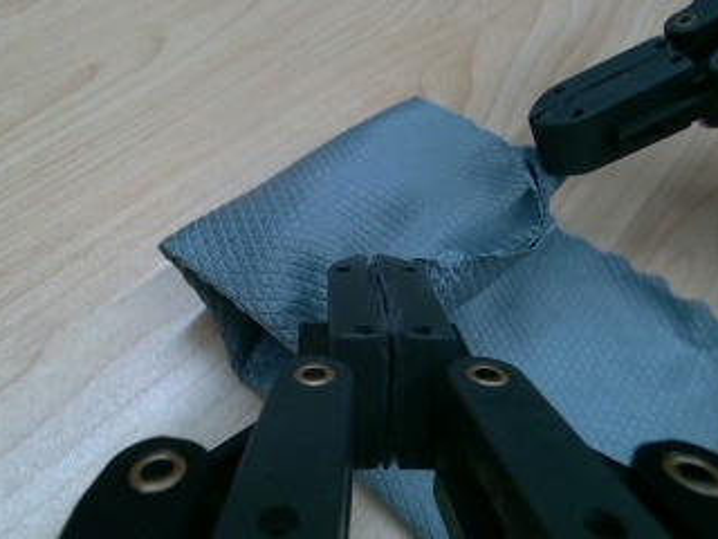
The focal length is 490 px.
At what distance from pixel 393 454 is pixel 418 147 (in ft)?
0.383

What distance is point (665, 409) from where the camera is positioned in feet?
0.469

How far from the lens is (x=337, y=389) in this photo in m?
0.068

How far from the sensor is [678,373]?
6.30 inches

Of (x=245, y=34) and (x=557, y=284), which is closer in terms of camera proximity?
(x=557, y=284)

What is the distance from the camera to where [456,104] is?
0.722 ft

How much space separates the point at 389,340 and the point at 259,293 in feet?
0.100

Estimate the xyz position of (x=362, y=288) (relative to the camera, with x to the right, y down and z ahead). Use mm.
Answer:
(0, 4, 92)

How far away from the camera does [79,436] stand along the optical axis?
0.117 m

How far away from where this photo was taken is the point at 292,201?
0.123 m

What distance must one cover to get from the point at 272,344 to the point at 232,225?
0.033 m

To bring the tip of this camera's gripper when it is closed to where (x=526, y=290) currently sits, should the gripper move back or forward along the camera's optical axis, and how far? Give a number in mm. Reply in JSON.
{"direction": "forward", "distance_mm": 52}

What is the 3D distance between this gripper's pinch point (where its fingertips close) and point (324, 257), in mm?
14

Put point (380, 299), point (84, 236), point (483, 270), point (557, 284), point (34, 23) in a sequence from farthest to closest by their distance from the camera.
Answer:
point (34, 23)
point (557, 284)
point (84, 236)
point (483, 270)
point (380, 299)

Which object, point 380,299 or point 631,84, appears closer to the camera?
point 380,299

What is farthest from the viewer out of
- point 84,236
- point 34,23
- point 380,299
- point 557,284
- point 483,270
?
point 34,23

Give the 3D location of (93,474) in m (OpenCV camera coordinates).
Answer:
(-0.065, 0.050, 0.113)

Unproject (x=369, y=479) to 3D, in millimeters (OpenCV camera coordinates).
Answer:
(2, 44, 103)

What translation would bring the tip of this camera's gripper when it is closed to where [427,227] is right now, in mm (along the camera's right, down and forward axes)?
(18, -19, 32)

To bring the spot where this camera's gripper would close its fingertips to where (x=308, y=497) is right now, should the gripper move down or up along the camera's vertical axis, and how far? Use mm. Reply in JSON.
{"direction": "down", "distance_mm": 17}

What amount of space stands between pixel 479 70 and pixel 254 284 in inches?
7.44

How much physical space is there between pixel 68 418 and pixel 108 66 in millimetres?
147

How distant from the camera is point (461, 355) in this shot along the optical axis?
79 millimetres

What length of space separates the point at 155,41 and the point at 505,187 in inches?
6.45

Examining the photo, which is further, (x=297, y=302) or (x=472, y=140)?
(x=472, y=140)

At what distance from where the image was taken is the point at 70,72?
18.7cm

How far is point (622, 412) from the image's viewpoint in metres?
0.139
